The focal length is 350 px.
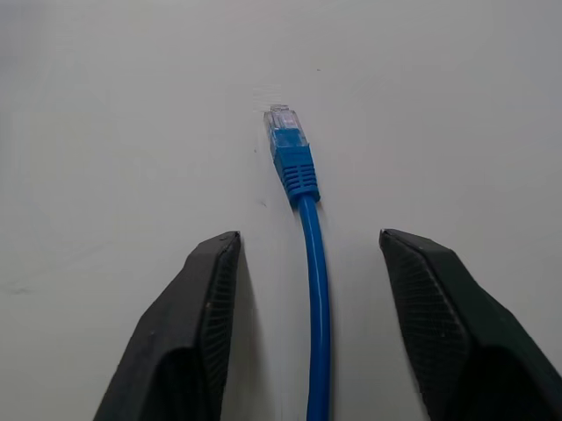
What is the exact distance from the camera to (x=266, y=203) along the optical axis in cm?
11.6

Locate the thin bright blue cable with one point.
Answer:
(303, 189)

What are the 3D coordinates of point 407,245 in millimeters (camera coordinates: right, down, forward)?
(32, 8, 83)

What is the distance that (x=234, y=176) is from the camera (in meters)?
0.121

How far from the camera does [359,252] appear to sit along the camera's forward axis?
10.7 cm

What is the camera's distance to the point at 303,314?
9.6cm

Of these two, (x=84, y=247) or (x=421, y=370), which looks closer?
(x=421, y=370)

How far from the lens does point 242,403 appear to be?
86 millimetres

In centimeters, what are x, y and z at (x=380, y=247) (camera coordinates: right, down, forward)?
(3.1, 1.1, 10.5)

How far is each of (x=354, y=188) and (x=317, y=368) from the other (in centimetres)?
6.2

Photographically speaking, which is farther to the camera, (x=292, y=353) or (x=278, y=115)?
(x=278, y=115)

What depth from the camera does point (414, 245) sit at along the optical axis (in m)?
0.081

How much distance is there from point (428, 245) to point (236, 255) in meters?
0.050

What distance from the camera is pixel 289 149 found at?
0.114 metres

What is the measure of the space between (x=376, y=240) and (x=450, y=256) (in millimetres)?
36

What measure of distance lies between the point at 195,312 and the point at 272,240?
0.047 metres

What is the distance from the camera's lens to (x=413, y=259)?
0.258ft
